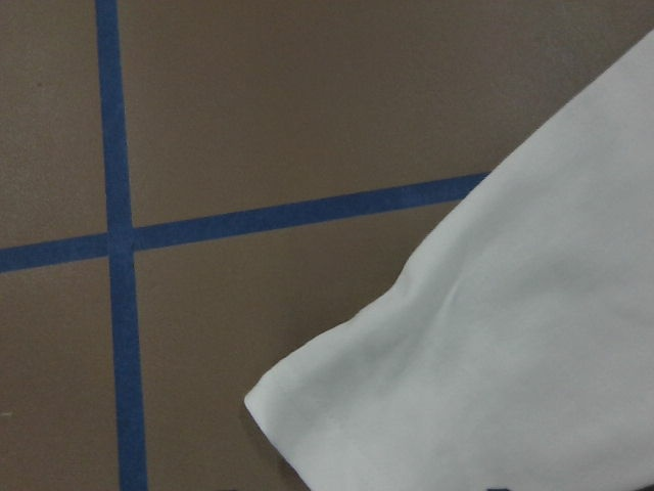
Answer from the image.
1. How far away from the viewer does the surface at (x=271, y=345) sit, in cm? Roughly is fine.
18
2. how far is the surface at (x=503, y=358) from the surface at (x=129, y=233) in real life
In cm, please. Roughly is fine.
15
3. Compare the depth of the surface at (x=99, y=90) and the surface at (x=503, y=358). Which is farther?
surface at (x=99, y=90)
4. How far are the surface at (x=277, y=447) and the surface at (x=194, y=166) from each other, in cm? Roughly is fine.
12
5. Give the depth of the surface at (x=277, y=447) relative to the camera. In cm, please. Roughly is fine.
17
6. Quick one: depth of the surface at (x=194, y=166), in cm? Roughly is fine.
20
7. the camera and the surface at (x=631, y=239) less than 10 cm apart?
No.
